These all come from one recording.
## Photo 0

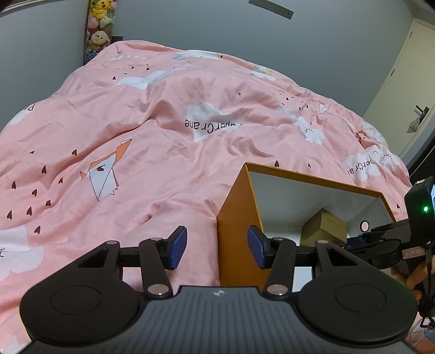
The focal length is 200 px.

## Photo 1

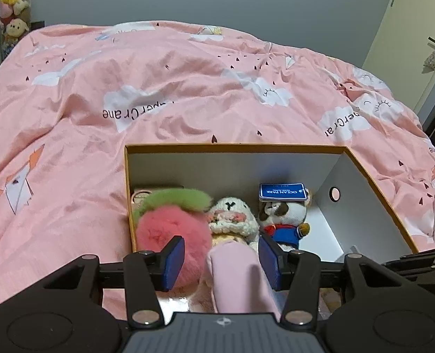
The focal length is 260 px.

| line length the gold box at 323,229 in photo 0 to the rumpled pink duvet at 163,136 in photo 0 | 33.3 cm |
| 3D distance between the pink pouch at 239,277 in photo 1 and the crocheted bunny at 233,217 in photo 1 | 9.7 cm |
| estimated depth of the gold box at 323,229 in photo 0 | 26.9 cm |
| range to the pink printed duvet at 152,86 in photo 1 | 51.8 cm |
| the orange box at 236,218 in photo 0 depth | 21.3 cm |
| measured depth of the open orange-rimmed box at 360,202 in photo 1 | 32.1 cm |
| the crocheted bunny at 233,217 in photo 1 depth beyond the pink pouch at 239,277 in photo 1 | 9.3 cm |
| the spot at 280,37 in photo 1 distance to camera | 196.0 cm |
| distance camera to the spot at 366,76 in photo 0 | 167.4 cm |
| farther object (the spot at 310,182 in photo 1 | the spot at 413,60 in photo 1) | the spot at 413,60 in photo 1 |
